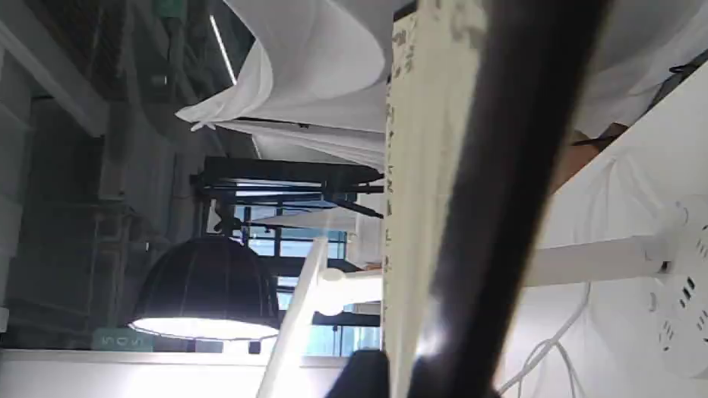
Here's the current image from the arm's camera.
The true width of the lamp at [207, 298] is 0.66 meters.
